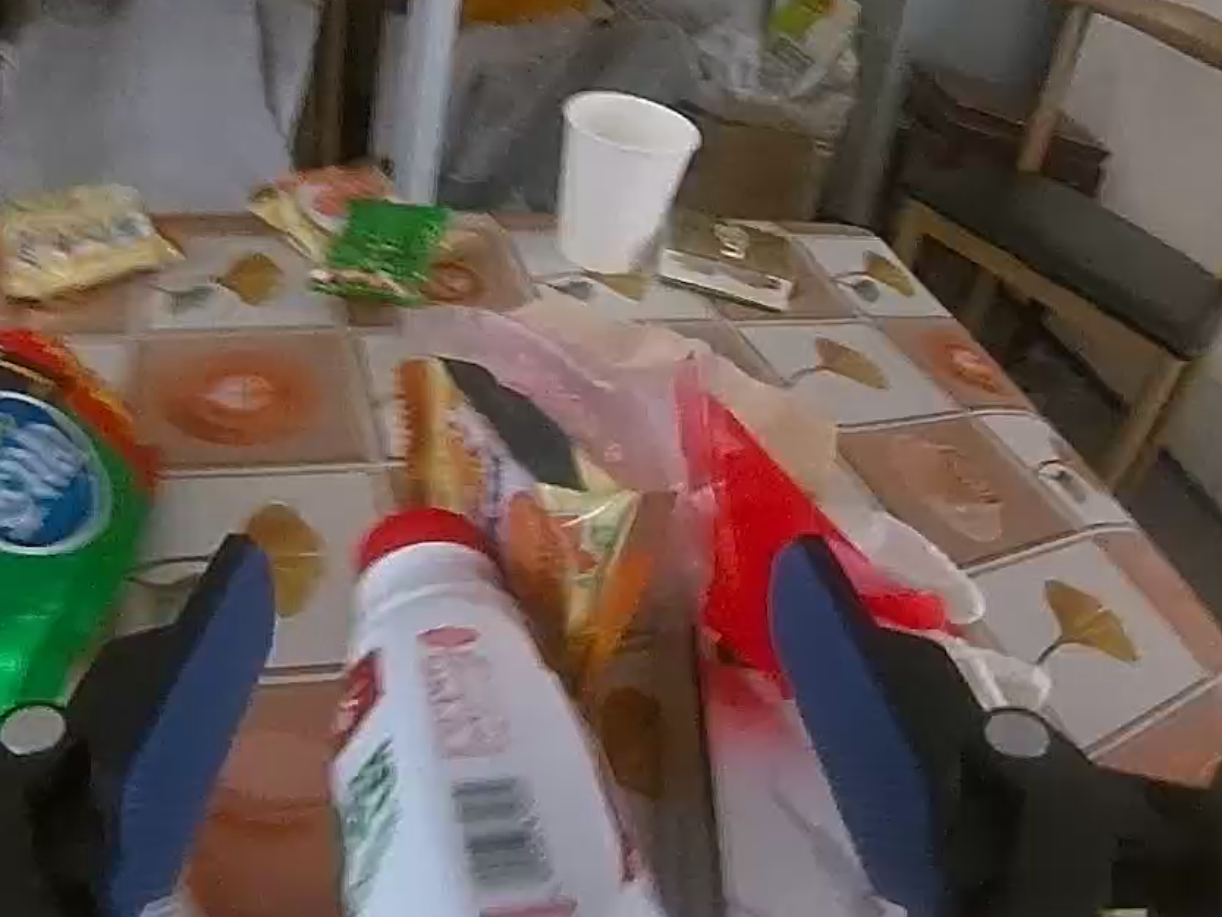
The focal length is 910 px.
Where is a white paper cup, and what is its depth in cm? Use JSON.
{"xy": [625, 200], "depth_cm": 47.7}
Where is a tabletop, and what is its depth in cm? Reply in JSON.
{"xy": [923, 358], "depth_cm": 47.5}
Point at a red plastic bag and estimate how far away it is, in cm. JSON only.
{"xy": [747, 520], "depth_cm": 21.1}
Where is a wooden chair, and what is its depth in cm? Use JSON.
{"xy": [1099, 241], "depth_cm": 92.1}
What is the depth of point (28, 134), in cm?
115.7
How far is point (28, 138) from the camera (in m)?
1.159
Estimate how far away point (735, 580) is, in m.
0.211
